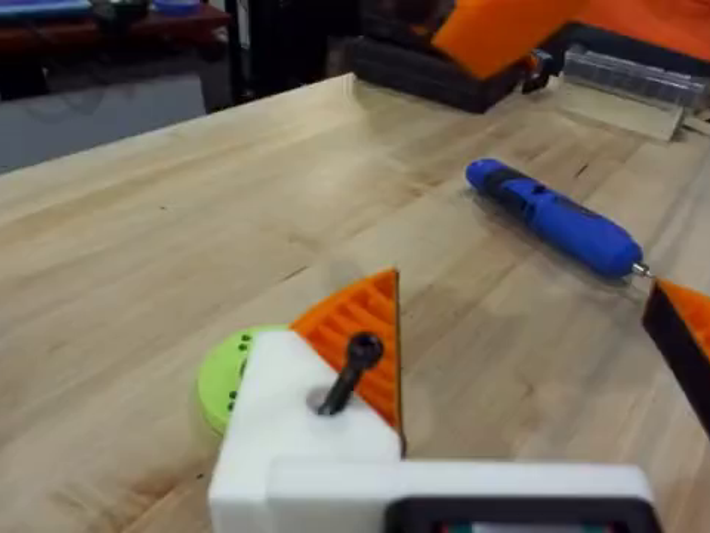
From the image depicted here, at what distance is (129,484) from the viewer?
0.304m

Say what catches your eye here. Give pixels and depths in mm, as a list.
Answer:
- white holder (298,430): 148 mm

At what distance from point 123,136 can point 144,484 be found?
4.711 ft

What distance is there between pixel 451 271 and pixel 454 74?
412mm

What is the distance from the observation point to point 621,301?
1.487ft

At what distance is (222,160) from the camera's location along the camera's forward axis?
0.621 metres

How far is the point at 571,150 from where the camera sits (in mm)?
706

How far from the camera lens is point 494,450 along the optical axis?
1.082 feet

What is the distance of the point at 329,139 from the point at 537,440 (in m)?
0.464

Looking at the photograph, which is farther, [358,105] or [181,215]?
[358,105]

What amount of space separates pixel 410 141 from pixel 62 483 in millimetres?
533

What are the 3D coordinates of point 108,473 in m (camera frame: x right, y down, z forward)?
(-0.135, 0.114, 0.308)

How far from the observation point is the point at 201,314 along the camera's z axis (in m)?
0.415

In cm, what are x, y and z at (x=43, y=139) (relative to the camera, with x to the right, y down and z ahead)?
(-79.6, -32.5, 145.5)

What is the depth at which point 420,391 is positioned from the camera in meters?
0.364

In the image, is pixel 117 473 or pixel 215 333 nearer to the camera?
pixel 117 473

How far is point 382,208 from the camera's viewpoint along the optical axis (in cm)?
55.7

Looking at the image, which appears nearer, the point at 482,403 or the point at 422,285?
the point at 482,403
